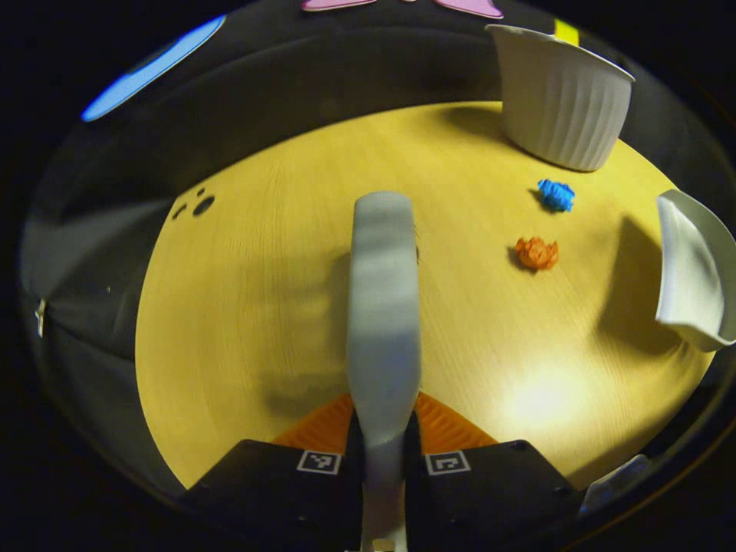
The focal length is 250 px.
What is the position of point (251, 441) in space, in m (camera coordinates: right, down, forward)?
(-0.046, 0.071, 0.066)

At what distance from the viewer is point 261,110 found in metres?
0.286

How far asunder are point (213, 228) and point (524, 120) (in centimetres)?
45.1

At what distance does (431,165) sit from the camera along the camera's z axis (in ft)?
0.850

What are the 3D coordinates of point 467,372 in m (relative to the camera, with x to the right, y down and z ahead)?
(0.069, 0.077, 0.150)

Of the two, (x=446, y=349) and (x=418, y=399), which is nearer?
(x=418, y=399)

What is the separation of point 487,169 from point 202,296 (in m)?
0.370

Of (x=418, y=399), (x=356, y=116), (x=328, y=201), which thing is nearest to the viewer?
(x=418, y=399)

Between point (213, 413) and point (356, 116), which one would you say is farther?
point (356, 116)

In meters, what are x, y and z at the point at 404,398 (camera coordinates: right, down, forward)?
(0.015, 0.058, 0.089)

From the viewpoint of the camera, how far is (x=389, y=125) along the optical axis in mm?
323

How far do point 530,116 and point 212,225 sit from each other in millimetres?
458

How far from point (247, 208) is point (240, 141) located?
188 millimetres

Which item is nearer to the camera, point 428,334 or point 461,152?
point 428,334

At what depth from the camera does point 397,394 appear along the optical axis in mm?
89

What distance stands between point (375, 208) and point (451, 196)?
0.138 m

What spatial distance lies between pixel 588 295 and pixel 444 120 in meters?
0.354

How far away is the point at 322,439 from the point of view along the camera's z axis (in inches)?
3.15

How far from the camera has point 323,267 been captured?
0.714 ft

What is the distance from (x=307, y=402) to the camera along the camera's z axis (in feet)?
0.525

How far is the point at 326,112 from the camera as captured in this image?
332 millimetres

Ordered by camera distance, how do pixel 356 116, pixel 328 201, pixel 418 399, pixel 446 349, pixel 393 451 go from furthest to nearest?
pixel 356 116, pixel 328 201, pixel 446 349, pixel 418 399, pixel 393 451

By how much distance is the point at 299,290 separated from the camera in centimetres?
21.1
